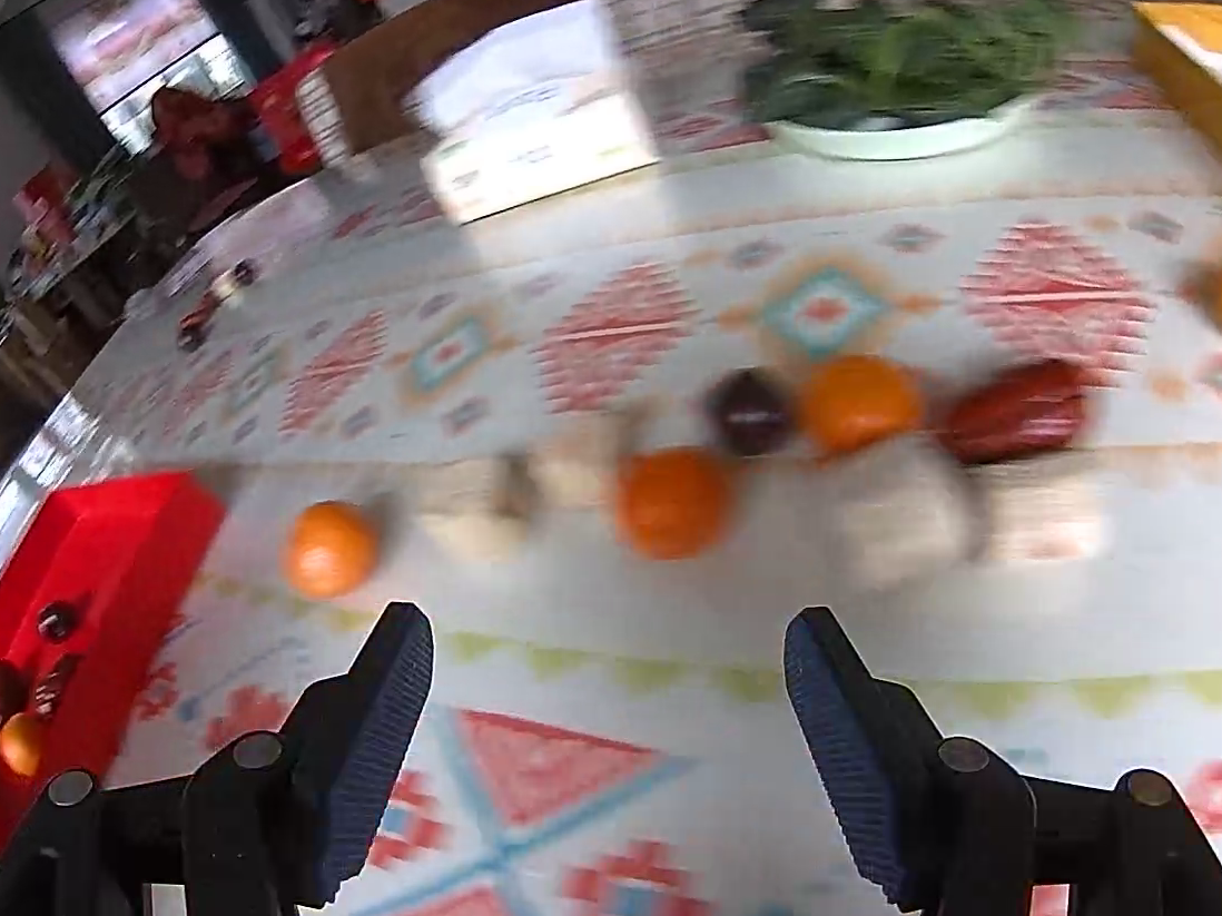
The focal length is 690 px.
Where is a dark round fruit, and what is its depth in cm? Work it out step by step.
Pixel: (748, 405)
Edge pixels: (737, 372), (767, 453)
Size in pixels = sqrt((767 - 737)^2 + (453 - 372)^2) = 86 px
True size: about 2.7 cm
Depth = focal length * true size / size in pixels = 690 * 2.7 / 86 = 21.7 cm
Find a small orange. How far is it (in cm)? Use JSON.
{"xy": [334, 545], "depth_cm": 23.1}
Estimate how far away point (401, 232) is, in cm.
49.8
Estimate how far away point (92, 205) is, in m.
2.917
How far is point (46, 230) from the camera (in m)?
3.081
